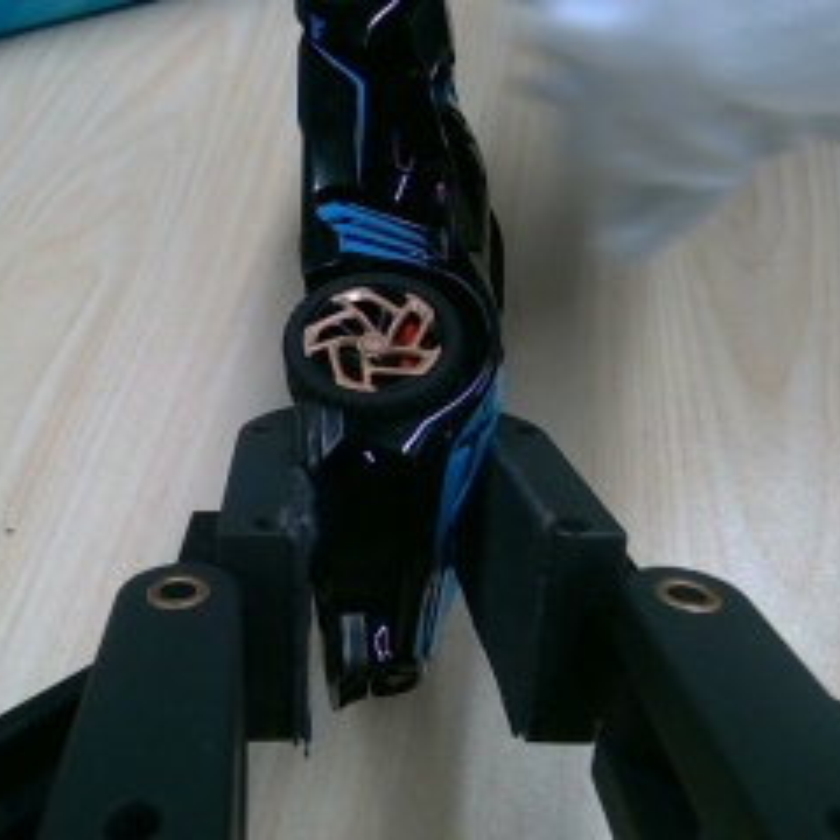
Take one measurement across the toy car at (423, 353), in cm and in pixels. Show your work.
Real size ≈ 2.3 cm
Opposite edges: (285, 353), (502, 353)
Size in the image = 502 − 285 = 217 px
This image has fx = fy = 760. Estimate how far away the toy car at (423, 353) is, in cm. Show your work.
Distance = focal length × real size ÷ size in the image = 760 × 2.3 ÷ 217 = 8.1 cm
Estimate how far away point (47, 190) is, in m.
0.23
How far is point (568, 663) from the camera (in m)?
0.07
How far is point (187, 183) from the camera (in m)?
0.22
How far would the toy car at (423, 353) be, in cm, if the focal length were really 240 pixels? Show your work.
Distance = focal length × real size ÷ size in the image = 240 × 2.3 ÷ 217 = 2.5 cm
